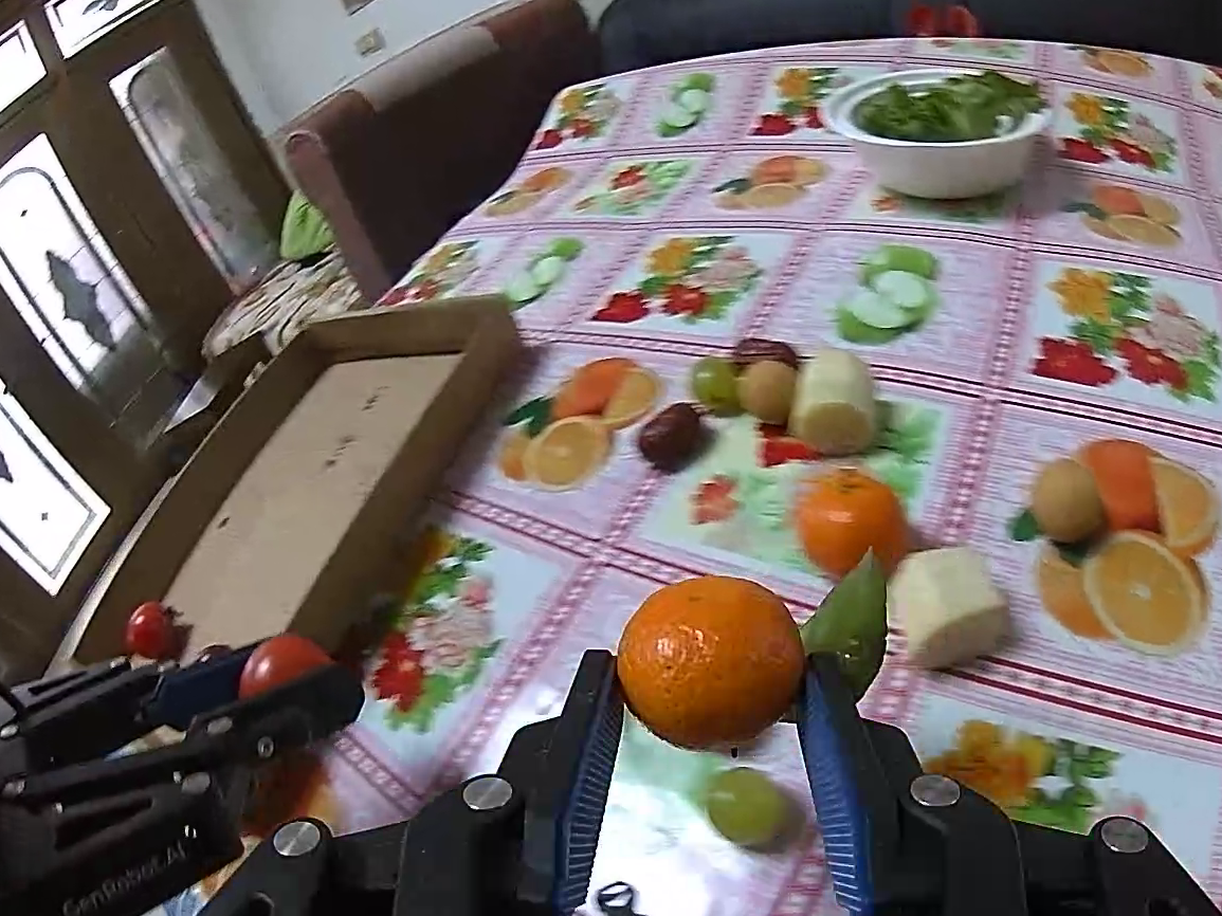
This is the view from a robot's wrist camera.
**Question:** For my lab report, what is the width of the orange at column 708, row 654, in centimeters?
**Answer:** Approx. 3.4 centimeters.

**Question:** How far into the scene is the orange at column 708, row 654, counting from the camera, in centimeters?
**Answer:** Approx. 11.0 centimeters.

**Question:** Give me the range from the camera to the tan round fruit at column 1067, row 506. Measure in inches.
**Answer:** Approx. 7.5 inches.

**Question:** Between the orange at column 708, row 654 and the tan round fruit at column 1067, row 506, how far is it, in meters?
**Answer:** Approx. 0.145 meters.

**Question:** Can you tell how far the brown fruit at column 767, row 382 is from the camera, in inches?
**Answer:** Approx. 10.4 inches.

